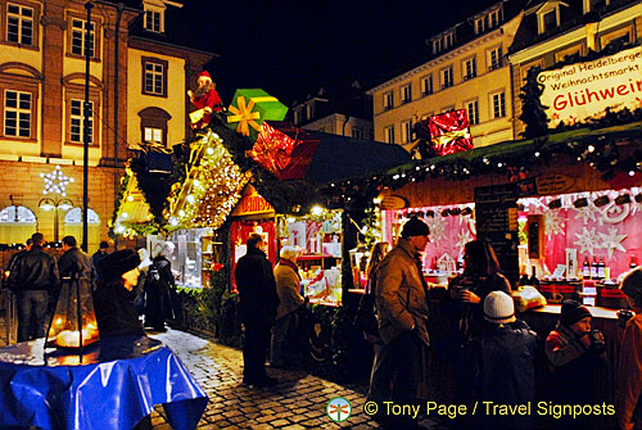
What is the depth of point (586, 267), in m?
6.336
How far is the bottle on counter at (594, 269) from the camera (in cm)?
625.0
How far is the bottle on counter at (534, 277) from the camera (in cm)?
560.5
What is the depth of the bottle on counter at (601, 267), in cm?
616.8
